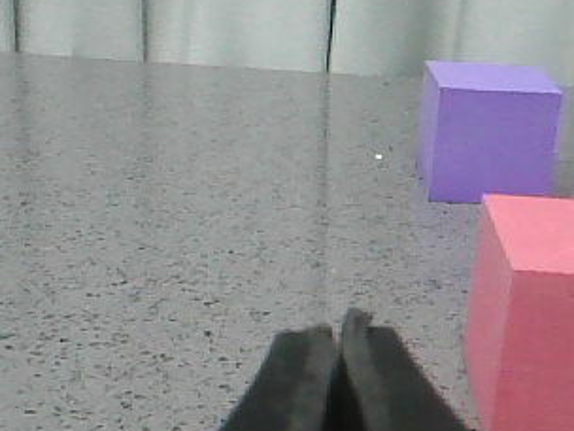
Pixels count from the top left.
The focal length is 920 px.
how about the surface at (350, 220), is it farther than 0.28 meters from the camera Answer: yes
